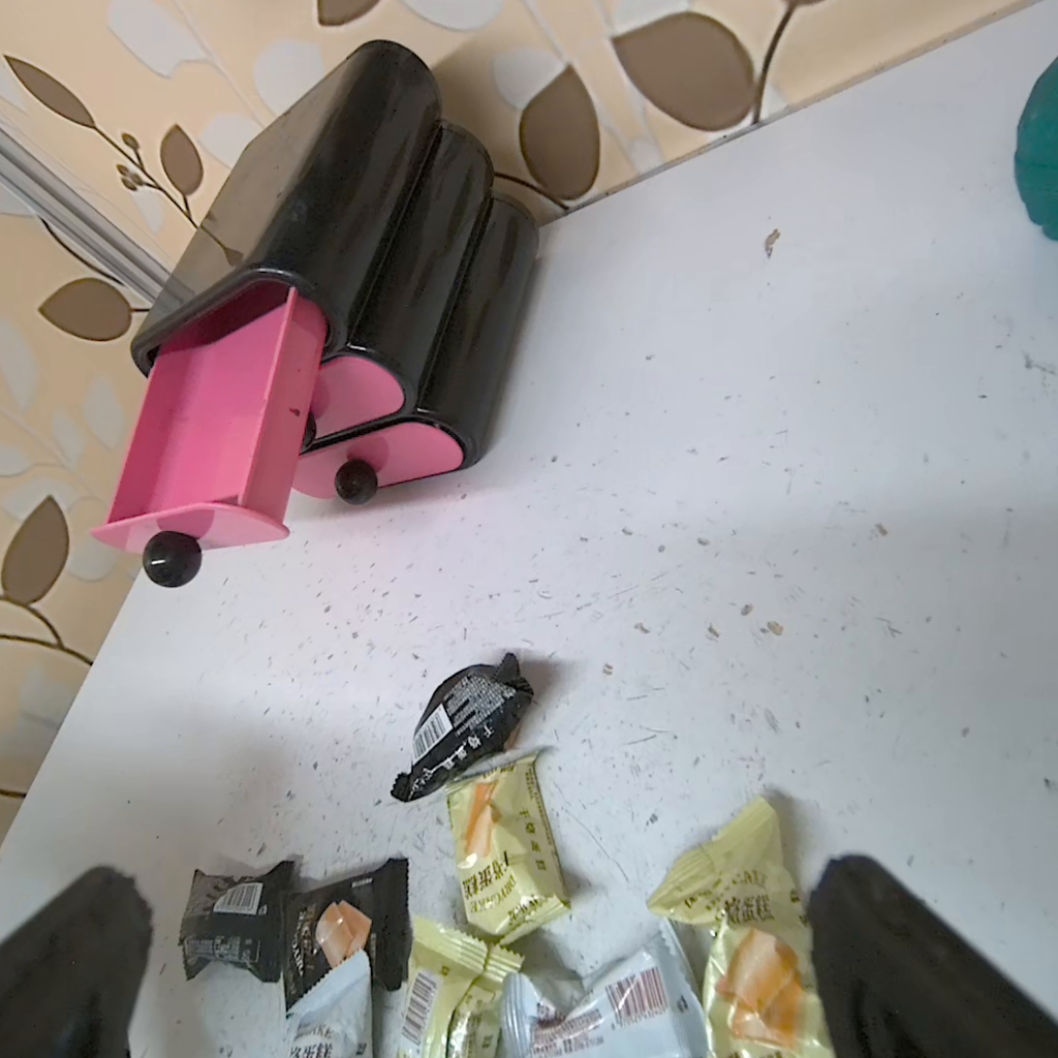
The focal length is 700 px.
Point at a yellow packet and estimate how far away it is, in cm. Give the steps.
Position in the image: (505, 851)
Opposite edges: (457, 863), (553, 841)
Size in pixels = √((553 - 457)² + (863 - 841)²) = 98 px
Physical size ≈ 4.5 cm
Distance = focal length · physical size / size in pixels = 700 · 4.5 / 98 = 32.1 cm
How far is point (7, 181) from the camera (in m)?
0.74
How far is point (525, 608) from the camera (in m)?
0.38
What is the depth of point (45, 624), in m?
0.76
